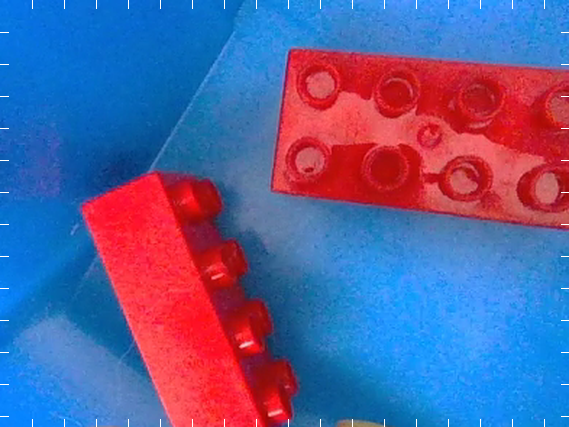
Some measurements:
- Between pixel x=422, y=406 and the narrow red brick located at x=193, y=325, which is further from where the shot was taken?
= pixel x=422, y=406
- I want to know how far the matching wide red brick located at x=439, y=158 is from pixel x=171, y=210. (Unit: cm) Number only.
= 5.6
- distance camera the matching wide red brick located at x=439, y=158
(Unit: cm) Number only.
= 12.2
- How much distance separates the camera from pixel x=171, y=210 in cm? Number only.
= 11.6
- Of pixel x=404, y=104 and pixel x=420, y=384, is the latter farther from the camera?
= yep
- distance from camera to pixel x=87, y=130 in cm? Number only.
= 10.9
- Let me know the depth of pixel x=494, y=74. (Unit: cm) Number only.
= 11.9
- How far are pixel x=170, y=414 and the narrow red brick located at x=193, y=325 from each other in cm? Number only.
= 2.0
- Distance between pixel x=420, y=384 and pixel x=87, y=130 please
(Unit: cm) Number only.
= 9.9
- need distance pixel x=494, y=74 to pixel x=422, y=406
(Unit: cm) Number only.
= 7.9
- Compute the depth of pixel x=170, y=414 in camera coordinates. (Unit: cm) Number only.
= 11.6
